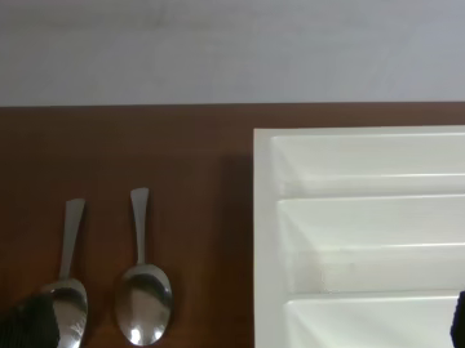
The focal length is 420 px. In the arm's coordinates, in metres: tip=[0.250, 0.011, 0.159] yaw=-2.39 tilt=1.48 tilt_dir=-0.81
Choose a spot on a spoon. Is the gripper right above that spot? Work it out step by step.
Spoon: at (144, 299)
Where the gripper would land: below the image
Offset right in the image ≈ -0.085 m
Offset up in the image ≈ 0.140 m
Image right, in the arm's axes = (cos(yaw), sin(yaw)) = (cos(-2.39), sin(-2.39)) = (-0.731, -0.683)
Image up, in the arm's axes = (-sin(yaw), cos(yaw)) = (0.683, -0.731)
Move = offset right × image right + offset up × image up = -0.085 × (-0.731, -0.683) + 0.140 × (0.683, -0.731) = (0.158, -0.044) m
Target = tip + move = (0.250, 0.011) + (0.158, -0.044) = (0.408, -0.033) m
Length of the move = √(0.158² + (-0.044)²) = 0.164 m
Lined up (within 0.02 m)? 0.164 ≥ 0.02, so no
